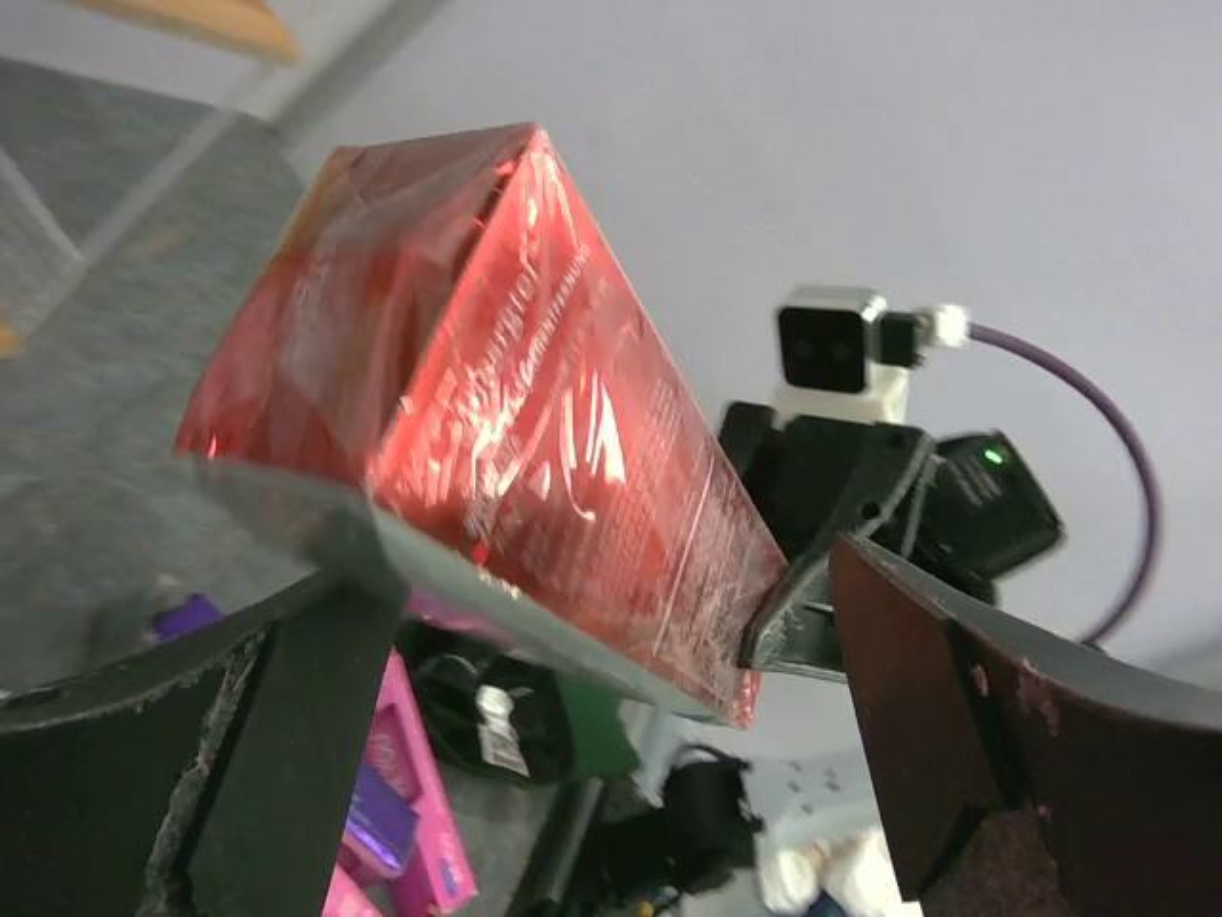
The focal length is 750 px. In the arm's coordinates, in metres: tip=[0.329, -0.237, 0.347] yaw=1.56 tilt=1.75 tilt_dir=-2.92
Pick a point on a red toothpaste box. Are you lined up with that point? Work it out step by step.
Red toothpaste box: pixel (443, 402)
Going straight down, the gripper lands at: (613, 554)
Offset right in the image: about -0.056 m
Offset up in the image: about -0.038 m (as if seen from straight overhead; perspective puts the point's pixel above the landing spot)
Image right, in the arm's axes = (cos(yaw), sin(yaw)) = (cos(1.56), sin(1.56)) = (0.011, 1.000)
Image up, in the arm's axes = (-sin(yaw), cos(yaw)) = (-1.000, 0.011)
Move = offset right * image right + offset up * image up = -0.056 * (0.011, 1.000) + (-0.038) * (-1.000, 0.011) = (0.037, -0.056) m
Goal = tip + move = (0.329, -0.237) + (0.037, -0.056) = (0.366, -0.293) m
Length of the move = sqrt(0.037^2 + (-0.056)^2) = 0.067 m
Lined up (within 0.02 m)? 0.067 >= 0.02, so no
